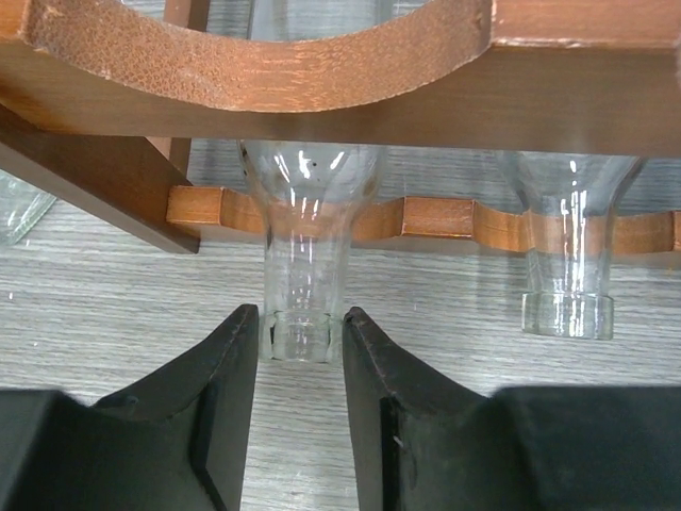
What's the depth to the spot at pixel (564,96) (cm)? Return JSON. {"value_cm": 8}
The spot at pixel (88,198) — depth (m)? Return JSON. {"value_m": 0.13}
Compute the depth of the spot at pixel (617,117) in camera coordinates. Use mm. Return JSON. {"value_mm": 83}
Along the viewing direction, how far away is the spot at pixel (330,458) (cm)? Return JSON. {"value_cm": 20}
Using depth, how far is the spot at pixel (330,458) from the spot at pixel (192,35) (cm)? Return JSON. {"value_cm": 17}
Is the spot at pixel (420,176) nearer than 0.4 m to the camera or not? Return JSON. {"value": true}
